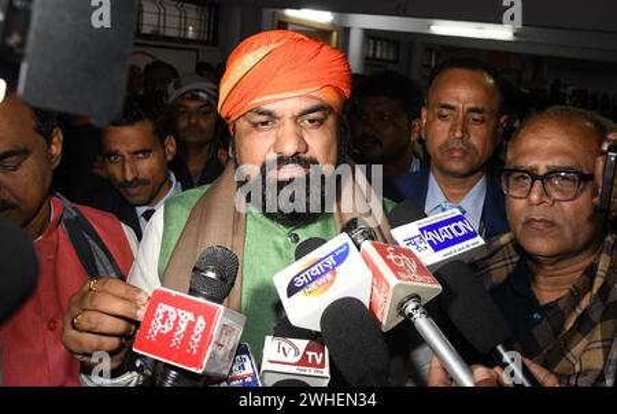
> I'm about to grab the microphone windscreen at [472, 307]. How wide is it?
0.06 m
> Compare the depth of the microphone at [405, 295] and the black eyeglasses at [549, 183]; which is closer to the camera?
the microphone
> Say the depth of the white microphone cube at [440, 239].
1.42 m
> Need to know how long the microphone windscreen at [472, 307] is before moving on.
0.12 m
